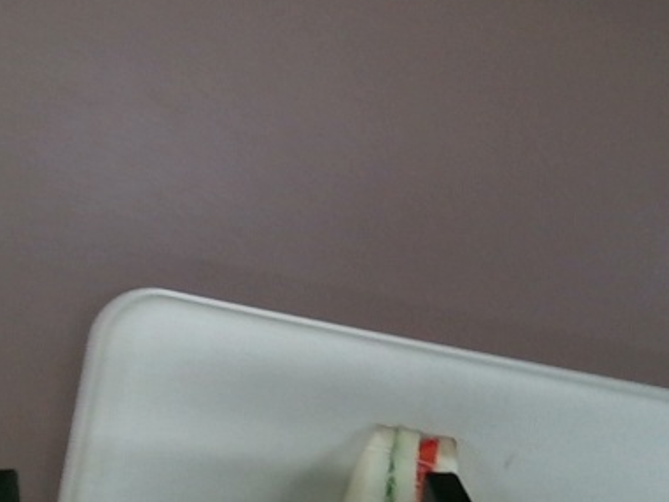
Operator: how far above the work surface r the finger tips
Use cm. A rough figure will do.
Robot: The drop is 21 centimetres.
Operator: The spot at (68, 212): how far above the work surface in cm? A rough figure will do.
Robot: It's 0 centimetres up.
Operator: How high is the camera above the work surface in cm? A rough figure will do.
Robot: It's 38 centimetres up.
